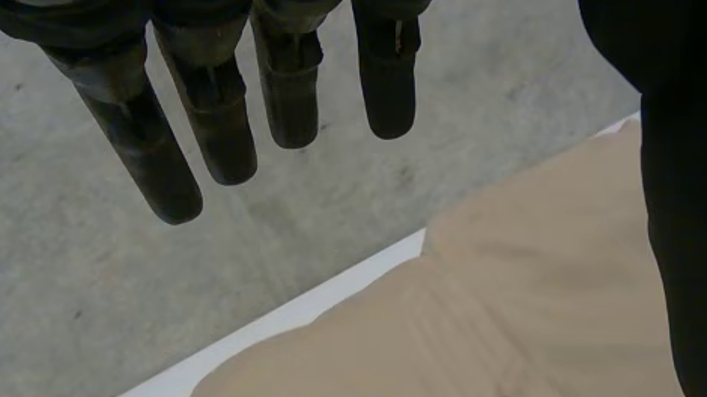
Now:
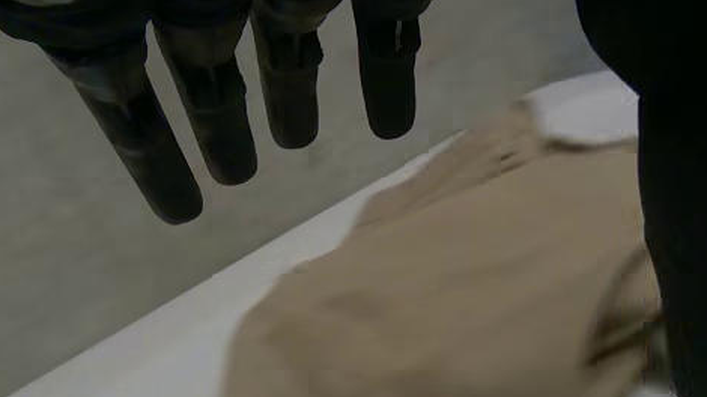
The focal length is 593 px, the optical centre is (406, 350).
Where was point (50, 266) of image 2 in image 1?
[137, 286]
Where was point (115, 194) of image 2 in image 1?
[202, 217]
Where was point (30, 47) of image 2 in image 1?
hidden
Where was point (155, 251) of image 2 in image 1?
[238, 274]
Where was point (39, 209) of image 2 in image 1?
[131, 231]
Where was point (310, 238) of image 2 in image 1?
[392, 266]
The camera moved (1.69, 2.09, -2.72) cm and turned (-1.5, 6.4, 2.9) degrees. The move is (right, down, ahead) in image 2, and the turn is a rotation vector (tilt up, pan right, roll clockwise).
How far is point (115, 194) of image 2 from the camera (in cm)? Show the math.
In image 1: (202, 217)
Lens distortion: small
With the camera's turn undone = (202, 217) rotated by (1.5, -6.4, -2.9) degrees = (116, 207)
Disparity in y = 207 - 194 = 13 px
Pixels from centre = 207 - 350 = -143 px
Depth = (focal length × move down - pixels from centre × move ahead) / disparity = (593 × 2.09 - (-143) × (-2.72)) / 13 = (1239.37 - 388.96) / 13 = 850.41 / 13 = 65.4 cm
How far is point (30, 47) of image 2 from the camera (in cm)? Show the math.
In image 1: hidden, so can't triangulate
Depth by eye ≈ 59.0 cm
